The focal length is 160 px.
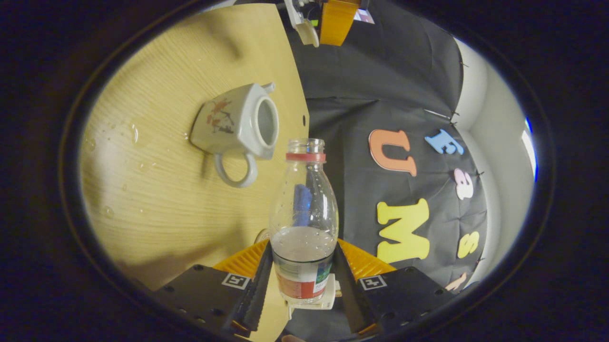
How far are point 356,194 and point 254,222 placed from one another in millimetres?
508

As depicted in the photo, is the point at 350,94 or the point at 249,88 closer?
the point at 249,88

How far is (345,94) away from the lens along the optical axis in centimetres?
88.0

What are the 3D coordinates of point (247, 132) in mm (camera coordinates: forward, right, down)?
(84, -35, -29)

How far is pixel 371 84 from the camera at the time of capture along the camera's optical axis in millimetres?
715

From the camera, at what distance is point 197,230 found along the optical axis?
96 mm

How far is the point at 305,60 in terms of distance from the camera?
0.661 m

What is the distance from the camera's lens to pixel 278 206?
0.354ft

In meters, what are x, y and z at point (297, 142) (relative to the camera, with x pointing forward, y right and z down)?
(0.107, -0.006, -0.026)

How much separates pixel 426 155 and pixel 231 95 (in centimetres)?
100.6

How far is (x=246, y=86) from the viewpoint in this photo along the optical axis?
87 mm

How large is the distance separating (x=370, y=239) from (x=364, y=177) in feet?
1.012

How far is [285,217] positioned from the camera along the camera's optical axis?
0.343 feet

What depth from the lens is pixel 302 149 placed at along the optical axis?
0.107 m

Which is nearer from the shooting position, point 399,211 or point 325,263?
point 325,263

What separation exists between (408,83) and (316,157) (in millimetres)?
1083

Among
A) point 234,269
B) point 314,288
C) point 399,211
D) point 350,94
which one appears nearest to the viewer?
point 234,269
